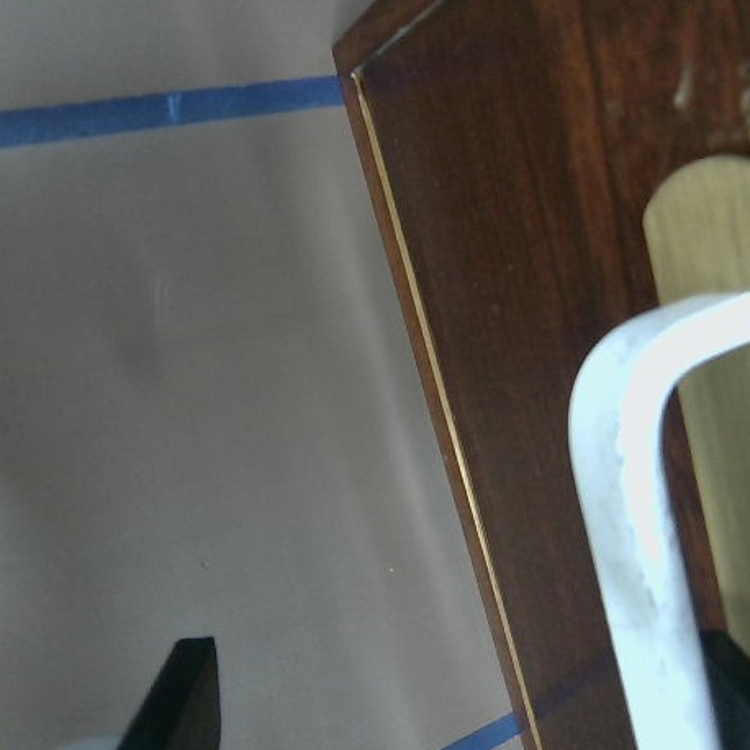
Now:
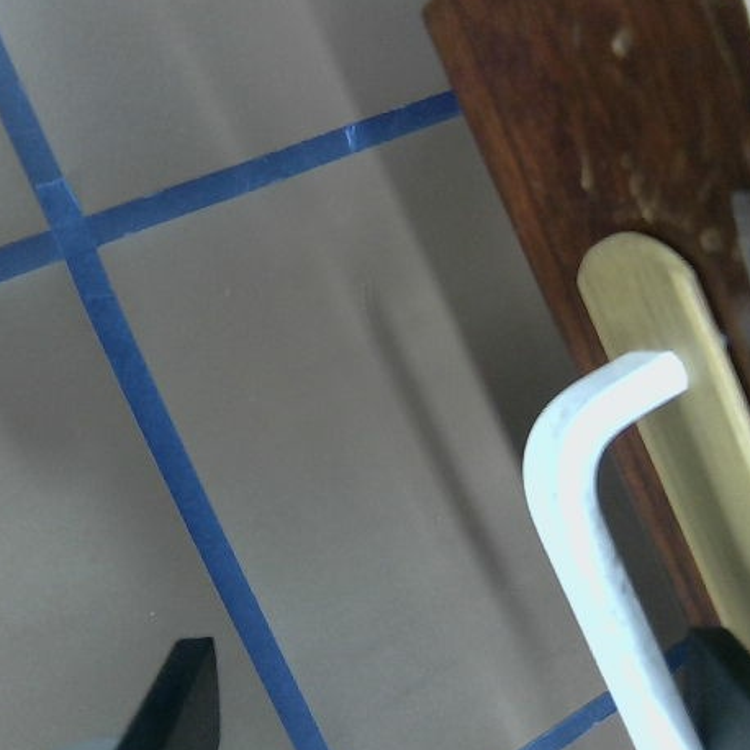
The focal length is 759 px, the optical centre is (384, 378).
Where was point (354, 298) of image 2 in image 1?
[144, 293]
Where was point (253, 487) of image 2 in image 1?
out of view
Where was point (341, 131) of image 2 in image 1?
[163, 98]
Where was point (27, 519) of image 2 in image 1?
out of view
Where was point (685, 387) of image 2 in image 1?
moved
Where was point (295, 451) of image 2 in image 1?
[37, 460]
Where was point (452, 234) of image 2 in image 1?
[278, 241]
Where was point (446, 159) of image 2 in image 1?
[284, 155]
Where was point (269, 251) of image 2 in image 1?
[45, 219]
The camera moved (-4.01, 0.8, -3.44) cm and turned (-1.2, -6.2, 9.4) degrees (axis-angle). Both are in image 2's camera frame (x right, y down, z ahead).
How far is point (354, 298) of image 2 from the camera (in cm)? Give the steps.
Match in image 1: (144, 293)
Lens distortion: small
With the camera's turn undone = (144, 293) rotated by (1.2, 6.2, -9.4) degrees = (219, 312)
Shift in x = 219 - 354 = -135 px
Pixels from centre = 219 - 384 = -165 px
Depth = (focal length × move right - pixels from centre × move ahead) / shift = (759 × (-4.01) - (-165) × (-3.44)) / (-135) = (-3043.59 - 567.6) / (-135) = -3611.19 / (-135) = 26.7 cm
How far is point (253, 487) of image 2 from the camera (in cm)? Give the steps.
Match in image 1: out of view, so can't triangulate
Depth ≈ 25.8 cm
